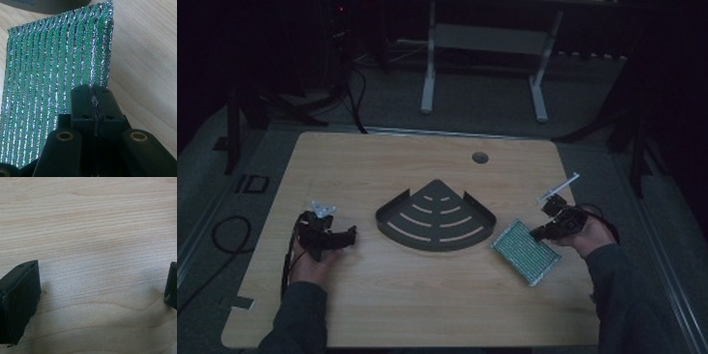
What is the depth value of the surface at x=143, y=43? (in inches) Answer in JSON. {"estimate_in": 7.6}
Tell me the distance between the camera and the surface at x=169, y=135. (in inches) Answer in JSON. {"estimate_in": 7.3}
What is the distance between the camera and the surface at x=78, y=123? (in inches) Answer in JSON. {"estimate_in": 3.1}
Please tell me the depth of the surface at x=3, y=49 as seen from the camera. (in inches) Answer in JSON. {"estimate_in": 7.7}
